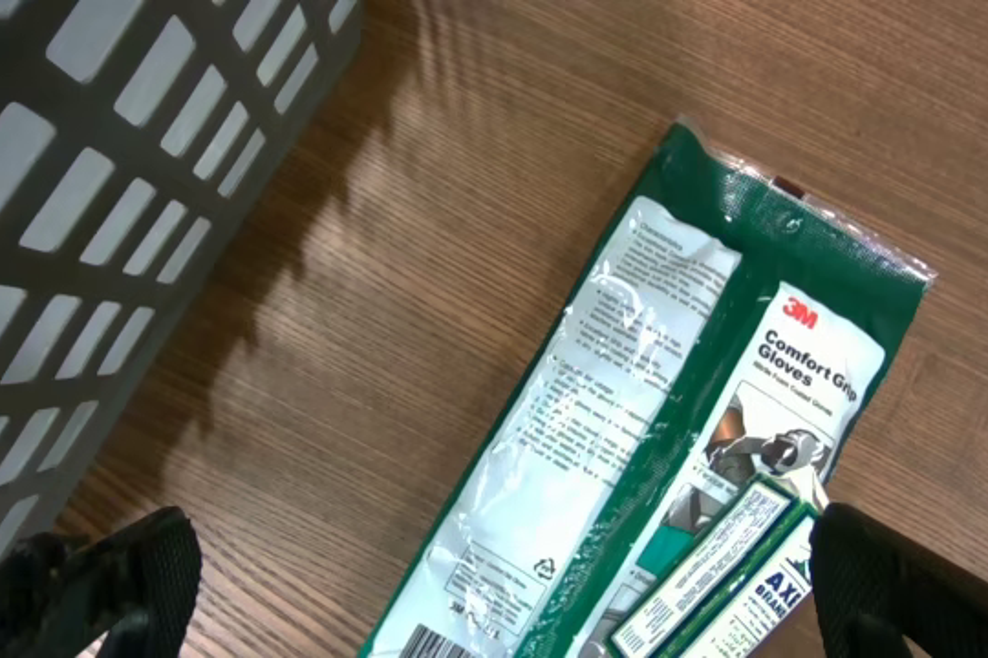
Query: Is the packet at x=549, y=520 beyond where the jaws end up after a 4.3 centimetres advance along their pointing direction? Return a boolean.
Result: true
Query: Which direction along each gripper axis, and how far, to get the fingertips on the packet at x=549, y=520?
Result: right 1.6 centimetres, then down 9.6 centimetres, then forward 10.4 centimetres
